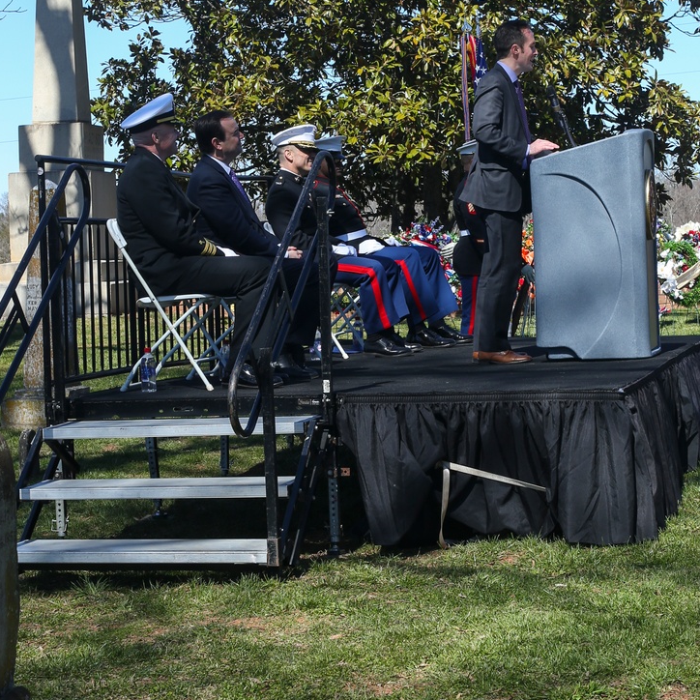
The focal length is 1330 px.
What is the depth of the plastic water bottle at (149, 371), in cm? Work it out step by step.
Edges: (147, 345), (147, 391)
True size: about 23.4 cm
Size in pixels = 391 - 345 = 46 px
Depth = focal length * true size / size in pixels = 1330 * 23.4 / 46 = 676.6 cm
